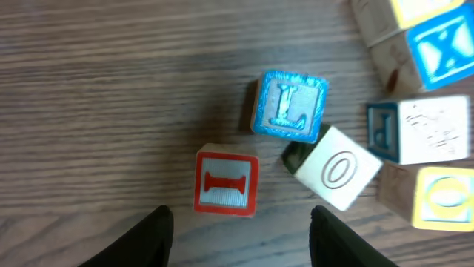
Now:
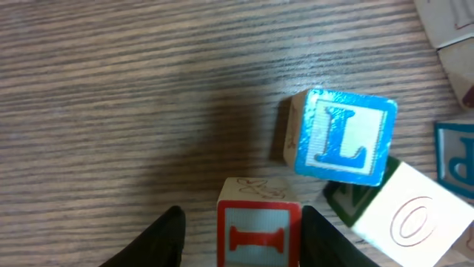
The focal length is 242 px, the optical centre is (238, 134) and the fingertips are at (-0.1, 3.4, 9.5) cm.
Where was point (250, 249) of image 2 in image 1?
[219, 191]
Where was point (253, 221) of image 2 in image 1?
[223, 169]
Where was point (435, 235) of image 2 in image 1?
[353, 179]
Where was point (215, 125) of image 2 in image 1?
[196, 101]
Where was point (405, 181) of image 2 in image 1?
[334, 140]
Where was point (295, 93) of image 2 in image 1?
[260, 76]
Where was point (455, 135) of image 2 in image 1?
[377, 112]
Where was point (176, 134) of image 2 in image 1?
[164, 106]
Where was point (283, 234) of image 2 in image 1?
[245, 180]
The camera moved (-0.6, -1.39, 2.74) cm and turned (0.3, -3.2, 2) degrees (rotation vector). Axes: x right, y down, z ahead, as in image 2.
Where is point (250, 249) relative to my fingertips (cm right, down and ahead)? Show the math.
Same point in image 1: (219, 191)
Lens distortion: small
Corrected for the turn = (219, 191) rotated by (-0.3, 3.2, -2) degrees = (235, 193)
Shift in y = 193 − 249 = -56 px
Pixels from centre = 193 − 134 = 59 px
Depth = (focal length × move down − pixels from centre × move ahead) ÷ shift = (242 × (-1.39) − 59 × 2.74) ÷ (-56) = (-336.38 − 161.66) ÷ (-56) = -498.04 ÷ (-56) = 8.9 cm
Right of the camera = (x − centre x) × depth ÷ focal length = (250 − 238) × 8.9 ÷ 242 = 0.4 cm
Down from the camera = (y − centre y) × depth ÷ focal length = (249 − 134) × 8.9 ÷ 242 = 4.2 cm
Offset = (right, down, depth) − fingertips = (0.4, 4.2, 8.9) − (-0.1, 3.4, 9.5) = (0.5, 0.8, -0.6) cm
Between the fingers? yes
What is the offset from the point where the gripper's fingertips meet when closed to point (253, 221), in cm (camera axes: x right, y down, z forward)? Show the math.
Same point in image 1: (223, 169)
Lens distortion: small
Corrected for the turn = (223, 169) rotated by (-0.3, 3.2, -2) degrees = (238, 170)
Shift in y = 170 − 221 = -51 px
Pixels from centre = 170 − 134 = 36 px
Depth = (focal length × move down − pixels from centre × move ahead) ÷ shift = (242 × (-1.39) − 36 × 2.74) ÷ (-51) = (-336.38 − 98.64) ÷ (-51) = -435.02 ÷ (-51) = 8.5 cm
Right of the camera = (x − centre x) × depth ÷ focal length = (253 − 238) × 8.5 ÷ 242 = 0.5 cm
Down from the camera = (y − centre y) × depth ÷ focal length = (221 − 134) × 8.5 ÷ 242 = 3.1 cm
Offset = (right, down, depth) − fingertips = (0.5, 3.1, 8.5) − (-0.1, 3.4, 9.5) = (0.6, -0.3, -1.0) cm
Between the fingers? yes
